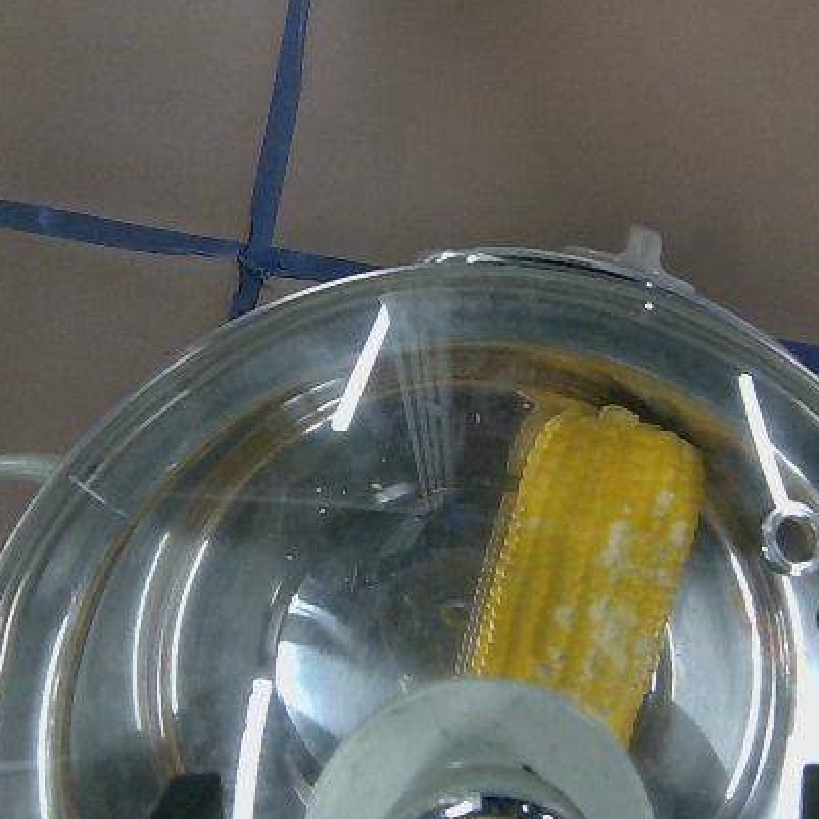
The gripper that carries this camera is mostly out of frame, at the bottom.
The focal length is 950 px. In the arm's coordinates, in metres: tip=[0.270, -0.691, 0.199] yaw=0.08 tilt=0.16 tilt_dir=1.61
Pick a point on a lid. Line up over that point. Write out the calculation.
Lid: at (242, 568)
Where the gripper would land: (505, 787)
Offset right in the picture ≈ -0.067 m
Offset up in the picture ≈ 0.029 m
Picture right, in the arm's axes = (cos(yaw), sin(yaw)) = (cos(0.08), sin(0.08)) = (0.997, 0.080)
Picture up, in the arm's axes = (-sin(yaw), cos(yaw)) = (-0.080, 0.997)
Move = offset right × picture right + offset up × picture up = -0.067 × (0.997, 0.080) + 0.029 × (-0.080, 0.997) = (-0.069, 0.024) m
Target = tip + move = (0.270, -0.691) + (-0.069, 0.024) = (0.201, -0.667) m
Distance to move = √((-0.069)² + 0.024²) = 0.073 m
Lined up before the move (within 0.02 m)? 0.073 ≥ 0.02, so no
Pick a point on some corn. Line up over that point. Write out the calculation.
Corn: at (587, 558)
Where the gripper would land: (505, 787)
Offset right in the picture ≈ 0.031 m
Offset up in the picture ≈ 0.031 m
Picture right, in the arm's axes = (cos(yaw), sin(yaw)) = (cos(0.08), sin(0.08)) = (0.997, 0.080)
Picture up, in the arm's axes = (-sin(yaw), cos(yaw)) = (-0.080, 0.997)
Move = offset right × picture right + offset up × picture up = 0.031 × (0.997, 0.080) + 0.031 × (-0.080, 0.997) = (0.028, 0.033) m
Target = tip + move = (0.270, -0.691) + (0.028, 0.033) = (0.298, -0.658) m
Distance to move = √(0.028² + 0.033²) = 0.043 m
Lined up before the move (within 0.02 m)? 0.043 ≥ 0.02, so no
